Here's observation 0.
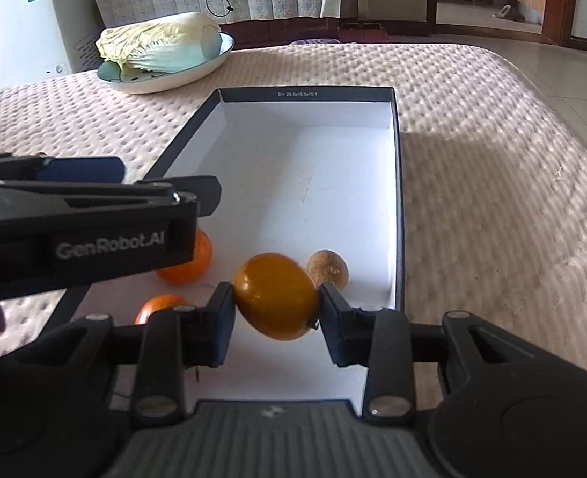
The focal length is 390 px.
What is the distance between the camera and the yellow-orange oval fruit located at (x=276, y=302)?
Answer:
About 13 centimeters
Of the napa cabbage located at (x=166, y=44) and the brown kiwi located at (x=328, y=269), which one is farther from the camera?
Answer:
The napa cabbage
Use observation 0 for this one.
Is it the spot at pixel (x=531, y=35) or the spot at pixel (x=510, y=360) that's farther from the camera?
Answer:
The spot at pixel (x=531, y=35)
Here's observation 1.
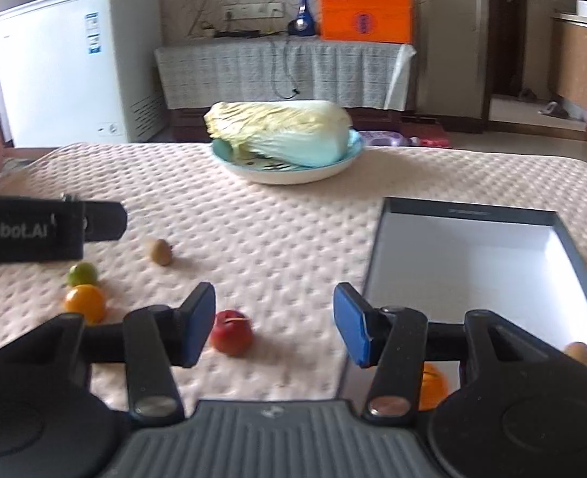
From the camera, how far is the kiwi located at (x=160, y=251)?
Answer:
About 34 centimeters
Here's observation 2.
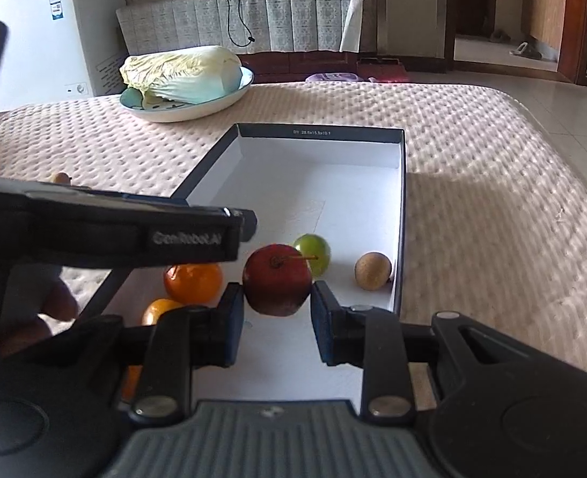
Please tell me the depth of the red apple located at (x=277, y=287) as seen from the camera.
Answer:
About 14 centimeters
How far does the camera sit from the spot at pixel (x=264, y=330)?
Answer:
About 24 centimeters
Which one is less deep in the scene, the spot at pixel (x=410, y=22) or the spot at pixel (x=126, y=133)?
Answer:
The spot at pixel (x=126, y=133)
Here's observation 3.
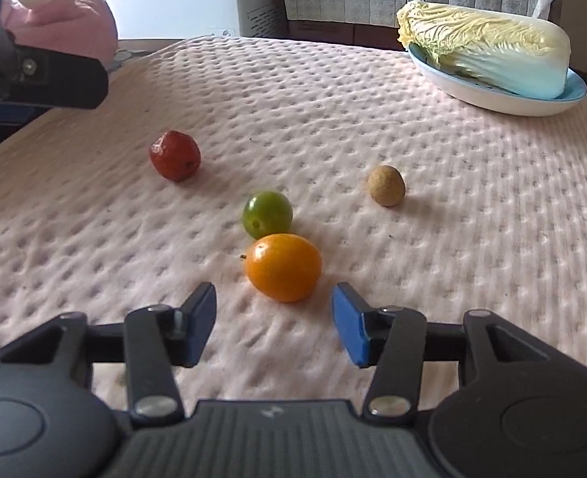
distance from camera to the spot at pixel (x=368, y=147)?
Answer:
About 28 centimeters
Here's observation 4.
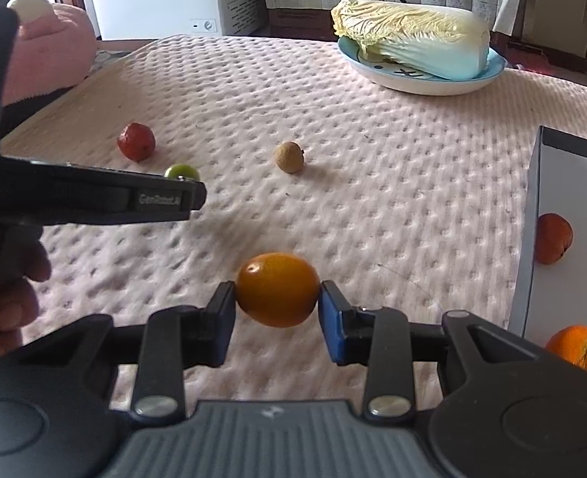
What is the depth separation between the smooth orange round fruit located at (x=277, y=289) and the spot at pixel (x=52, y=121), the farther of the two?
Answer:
About 27 centimeters
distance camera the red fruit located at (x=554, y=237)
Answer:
About 21 centimeters
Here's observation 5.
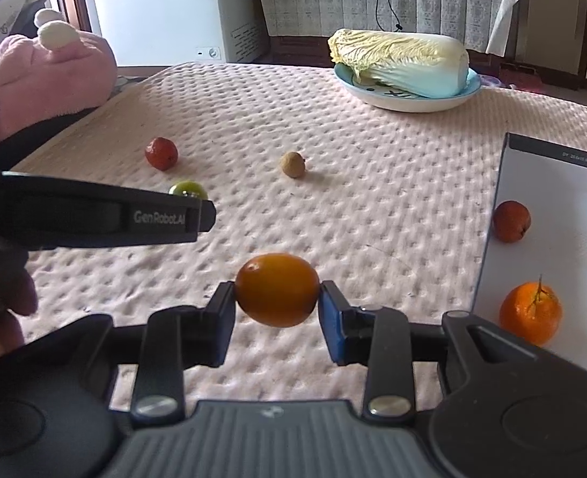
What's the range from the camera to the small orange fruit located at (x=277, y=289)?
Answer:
About 13 centimeters
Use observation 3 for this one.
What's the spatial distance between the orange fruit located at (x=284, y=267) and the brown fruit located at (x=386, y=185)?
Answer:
About 9 centimeters
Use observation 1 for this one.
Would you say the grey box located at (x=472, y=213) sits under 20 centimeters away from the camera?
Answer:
Nope
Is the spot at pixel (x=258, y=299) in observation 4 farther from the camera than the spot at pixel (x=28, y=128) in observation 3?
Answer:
Nope
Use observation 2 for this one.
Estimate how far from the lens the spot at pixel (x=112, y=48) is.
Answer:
About 177 centimeters
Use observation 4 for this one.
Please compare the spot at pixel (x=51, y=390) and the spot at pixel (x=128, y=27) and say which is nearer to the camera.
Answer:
The spot at pixel (x=51, y=390)
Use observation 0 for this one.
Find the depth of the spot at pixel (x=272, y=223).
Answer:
About 28 centimeters
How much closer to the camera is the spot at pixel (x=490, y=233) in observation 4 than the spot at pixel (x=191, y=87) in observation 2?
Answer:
25 centimeters
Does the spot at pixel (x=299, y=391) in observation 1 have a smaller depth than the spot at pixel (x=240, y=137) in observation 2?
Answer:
Yep
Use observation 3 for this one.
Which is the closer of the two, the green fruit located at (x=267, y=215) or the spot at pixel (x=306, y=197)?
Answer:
The green fruit located at (x=267, y=215)
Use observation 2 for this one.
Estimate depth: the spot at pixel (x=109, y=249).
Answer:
About 11 centimeters
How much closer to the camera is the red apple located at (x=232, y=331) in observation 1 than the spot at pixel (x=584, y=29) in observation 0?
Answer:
152 centimeters
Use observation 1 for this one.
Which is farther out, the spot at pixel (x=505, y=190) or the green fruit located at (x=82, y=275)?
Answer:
The spot at pixel (x=505, y=190)
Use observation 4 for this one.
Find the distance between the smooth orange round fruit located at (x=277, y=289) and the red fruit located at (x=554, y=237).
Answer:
About 18 centimeters
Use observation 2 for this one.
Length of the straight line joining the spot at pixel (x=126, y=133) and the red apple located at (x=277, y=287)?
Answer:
About 45 centimeters
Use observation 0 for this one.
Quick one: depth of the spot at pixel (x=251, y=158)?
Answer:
About 33 centimeters
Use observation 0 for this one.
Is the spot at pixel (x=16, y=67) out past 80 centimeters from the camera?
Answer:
Yep
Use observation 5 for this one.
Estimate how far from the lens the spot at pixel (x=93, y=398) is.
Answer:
About 6 centimeters
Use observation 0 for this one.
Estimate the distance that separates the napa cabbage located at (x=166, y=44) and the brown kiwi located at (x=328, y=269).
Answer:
About 40 centimeters
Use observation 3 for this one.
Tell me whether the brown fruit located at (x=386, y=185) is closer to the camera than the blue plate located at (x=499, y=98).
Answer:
Yep
